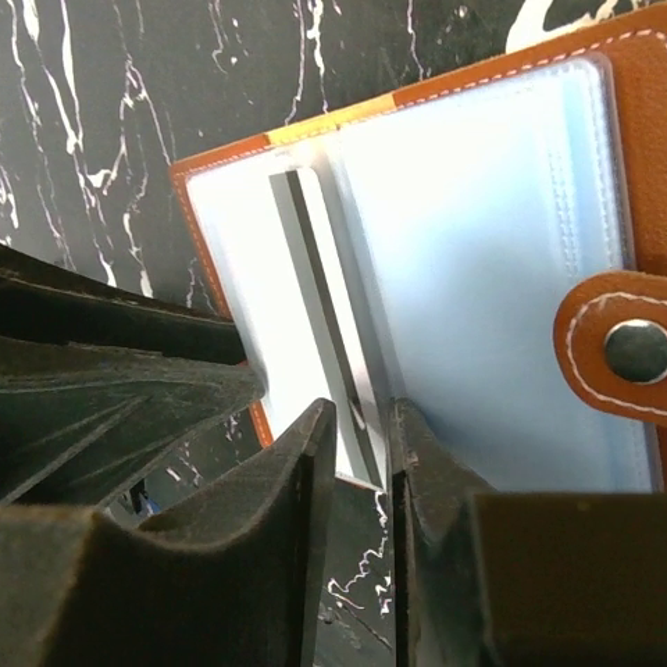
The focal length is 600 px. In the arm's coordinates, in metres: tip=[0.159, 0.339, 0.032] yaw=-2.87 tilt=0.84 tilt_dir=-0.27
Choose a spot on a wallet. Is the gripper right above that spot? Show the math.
Wallet: at (455, 235)
Going straight down, the gripper lands at: (372, 401)
Gap right in the picture ≈ 0.023 m
Gap up in the picture ≈ 0.049 m
Picture right, in the arm's axes = (cos(yaw), sin(yaw)) = (cos(-2.87), sin(-2.87)) = (-0.963, -0.268)
Picture up, in the arm's axes = (-sin(yaw), cos(yaw)) = (0.268, -0.963)
Move = gap right × picture right + gap up × picture up = 0.023 × (-0.963, -0.268) + 0.049 × (0.268, -0.963) = (-0.009, -0.053) m
Target = tip + move = (0.159, 0.339) + (-0.009, -0.053) = (0.150, 0.286) m
Length of the move = √((-0.009)² + (-0.053)²) = 0.054 m
Lined up (within 0.02 m)? 0.054 ≥ 0.02, so no
